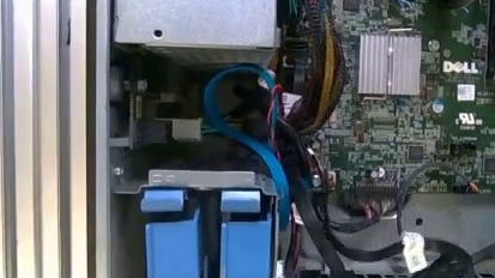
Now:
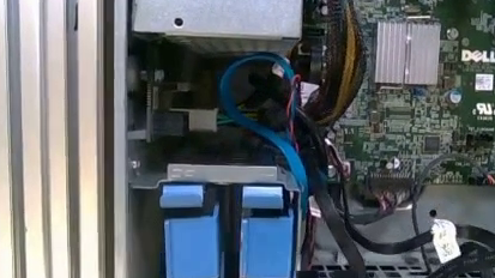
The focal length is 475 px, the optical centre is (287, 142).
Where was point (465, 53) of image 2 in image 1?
[447, 64]
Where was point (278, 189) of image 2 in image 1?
[256, 194]
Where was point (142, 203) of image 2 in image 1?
[126, 208]
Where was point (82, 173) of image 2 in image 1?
[73, 184]
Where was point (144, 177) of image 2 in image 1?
[128, 184]
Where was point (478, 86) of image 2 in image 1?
[460, 97]
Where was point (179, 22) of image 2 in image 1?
[158, 33]
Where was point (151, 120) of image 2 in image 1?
[134, 128]
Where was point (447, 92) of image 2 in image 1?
[430, 103]
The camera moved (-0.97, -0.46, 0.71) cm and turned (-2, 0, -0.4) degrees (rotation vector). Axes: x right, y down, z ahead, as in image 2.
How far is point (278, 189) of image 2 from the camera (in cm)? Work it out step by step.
Same point in image 1: (256, 194)
Lens distortion: small
Without the rotation = (256, 194) rotated by (2, 0, 0.4) degrees = (256, 177)
Disparity in x = 256 − 278 = -22 px
Pixels from centre = 256 − 287 = -31 px
Depth = (focal length × move right − pixels from centre × move ahead) ÷ disparity = (475 × (-0.97) − (-31) × 0.71) ÷ (-22) = (-460.75 − (-22.01)) ÷ (-22) = -438.74 ÷ (-22) = 19.9 cm
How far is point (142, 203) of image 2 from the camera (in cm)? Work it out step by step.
Same point in image 1: (126, 208)
Lens distortion: small
Without the rotation = (126, 208) rotated by (2, 0, 0.4) degrees = (126, 190)
Disparity in x = 126 − 142 = -16 px
Pixels from centre = 126 − 287 = -161 px
Depth = (focal length × move right − pixels from centre × move ahead) ÷ disparity = (475 × (-0.97) − (-161) × 0.71) ÷ (-16) = (-460.75 − (-114.31)) ÷ (-16) = -346.44 ÷ (-16) = 21.7 cm
